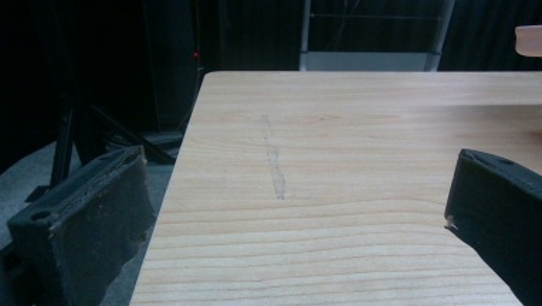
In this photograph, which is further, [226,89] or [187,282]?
[226,89]

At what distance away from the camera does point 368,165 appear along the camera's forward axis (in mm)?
289

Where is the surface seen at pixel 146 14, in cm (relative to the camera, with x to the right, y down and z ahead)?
(-53.3, -59.4, 129.6)

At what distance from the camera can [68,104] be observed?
0.877 meters

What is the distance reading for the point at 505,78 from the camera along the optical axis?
526 millimetres

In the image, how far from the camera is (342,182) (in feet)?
0.870

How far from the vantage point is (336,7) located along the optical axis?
1.338m

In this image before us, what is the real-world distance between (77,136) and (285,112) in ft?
2.665

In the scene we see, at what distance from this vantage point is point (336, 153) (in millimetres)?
304

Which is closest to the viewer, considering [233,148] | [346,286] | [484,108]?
[346,286]

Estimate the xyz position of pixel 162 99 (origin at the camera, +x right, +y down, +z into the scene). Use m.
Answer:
(-0.529, -0.260, 1.487)

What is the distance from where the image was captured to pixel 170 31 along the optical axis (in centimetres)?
134.2

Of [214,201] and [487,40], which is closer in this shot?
[214,201]

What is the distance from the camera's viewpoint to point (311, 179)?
10.56 inches

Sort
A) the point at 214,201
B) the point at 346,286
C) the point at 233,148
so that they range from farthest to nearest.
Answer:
the point at 233,148
the point at 214,201
the point at 346,286

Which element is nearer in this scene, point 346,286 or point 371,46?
point 346,286

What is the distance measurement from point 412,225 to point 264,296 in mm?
119

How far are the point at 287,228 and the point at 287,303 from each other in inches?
2.27

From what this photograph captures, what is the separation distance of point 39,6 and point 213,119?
2.314 ft

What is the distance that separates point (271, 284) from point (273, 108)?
253mm

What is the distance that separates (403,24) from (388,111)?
122.6cm

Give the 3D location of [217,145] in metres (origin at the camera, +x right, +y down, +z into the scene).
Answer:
(-0.054, -0.008, 0.314)

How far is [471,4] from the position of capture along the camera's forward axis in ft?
4.623
